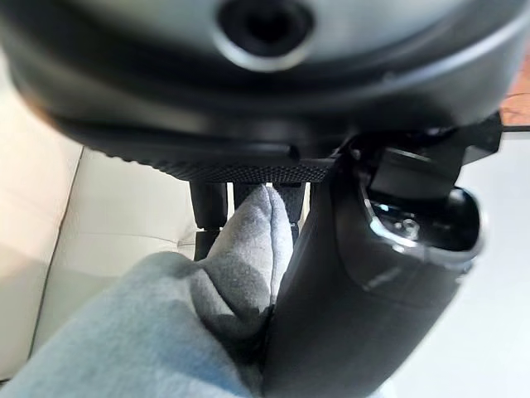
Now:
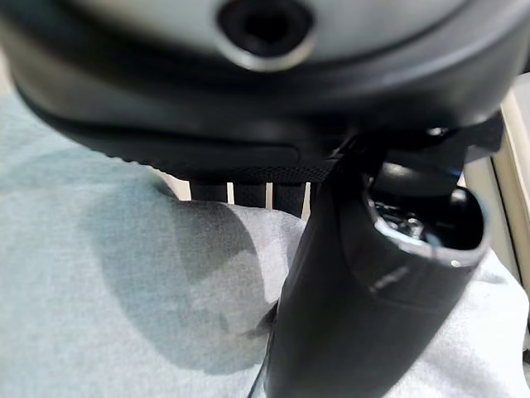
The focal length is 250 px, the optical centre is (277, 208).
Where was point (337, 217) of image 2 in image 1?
on the gripper
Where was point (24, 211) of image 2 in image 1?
out of view
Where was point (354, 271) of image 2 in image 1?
on the gripper
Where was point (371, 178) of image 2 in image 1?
on the gripper
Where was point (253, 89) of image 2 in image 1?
on the gripper
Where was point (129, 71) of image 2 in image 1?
on the gripper
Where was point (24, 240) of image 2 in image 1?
out of view
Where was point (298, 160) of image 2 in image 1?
on the gripper
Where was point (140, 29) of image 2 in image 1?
on the gripper
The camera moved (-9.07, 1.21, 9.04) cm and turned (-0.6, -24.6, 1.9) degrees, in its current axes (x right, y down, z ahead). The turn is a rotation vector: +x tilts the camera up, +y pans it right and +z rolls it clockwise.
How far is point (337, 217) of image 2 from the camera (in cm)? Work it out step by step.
In image 1: it moves with the camera, so can't triangulate
Depth ≈ 6.0 cm
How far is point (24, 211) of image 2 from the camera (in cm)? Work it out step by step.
In image 1: out of view, so can't triangulate
Depth ≈ 11.1 cm
